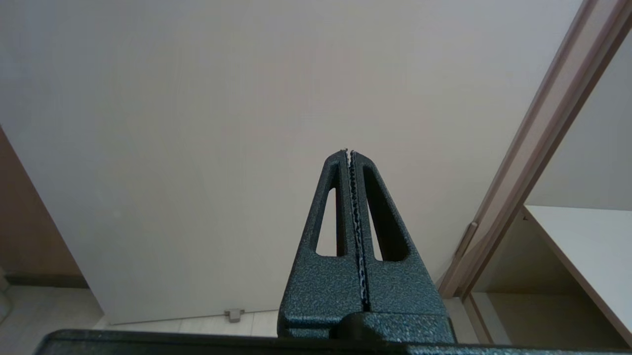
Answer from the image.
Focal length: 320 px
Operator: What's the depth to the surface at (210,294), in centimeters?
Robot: 79.4
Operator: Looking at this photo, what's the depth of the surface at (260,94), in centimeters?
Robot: 47.7
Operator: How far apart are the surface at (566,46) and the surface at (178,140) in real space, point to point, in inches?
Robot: 25.0
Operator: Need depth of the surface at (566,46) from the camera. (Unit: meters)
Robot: 0.490
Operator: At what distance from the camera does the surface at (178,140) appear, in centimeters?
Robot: 50.9
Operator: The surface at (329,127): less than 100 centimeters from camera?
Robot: Yes.
